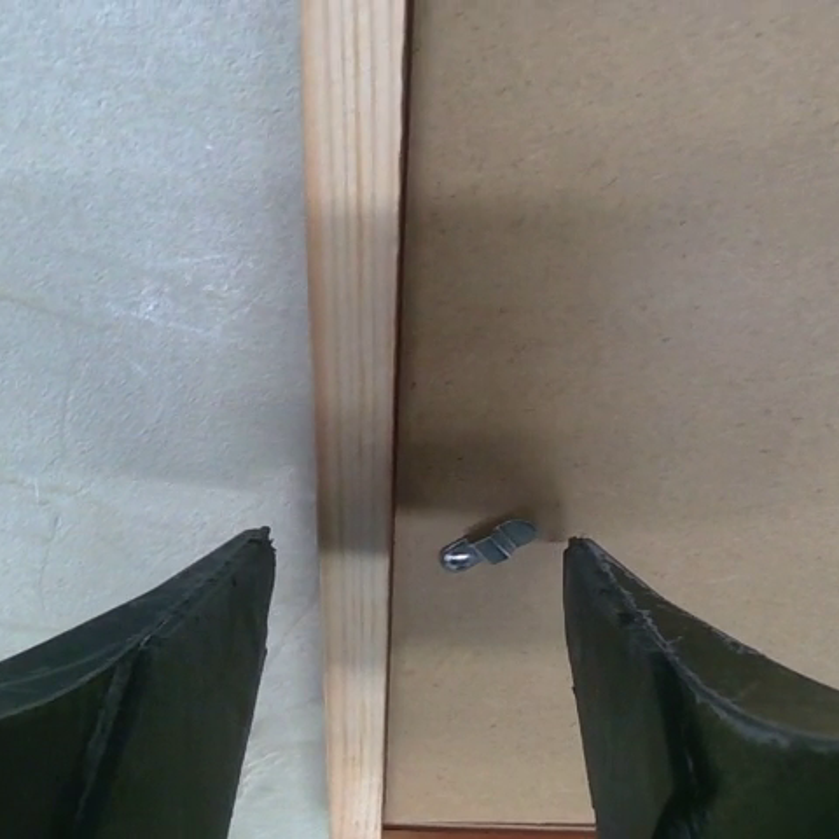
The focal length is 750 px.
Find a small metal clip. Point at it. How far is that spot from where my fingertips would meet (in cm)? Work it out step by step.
Where the fingertips would meet: pixel (418, 550), depth ≈ 14.8 cm
Small metal clip: pixel (486, 547), depth ≈ 16.8 cm
Ahead = object depth - fingertip depth = 16.8 - 14.8 = 2.0 cm
Right of the fingertips ≈ 1.4 cm
Down from the fingertips ≈ 0.3 cm
Total distance = √(ahead² + right² + down²) = √(2.0² + 1.4² + 0.3²) = 2.5 cm
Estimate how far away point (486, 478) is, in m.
0.161
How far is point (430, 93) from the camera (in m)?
0.121
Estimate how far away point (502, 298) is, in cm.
13.9
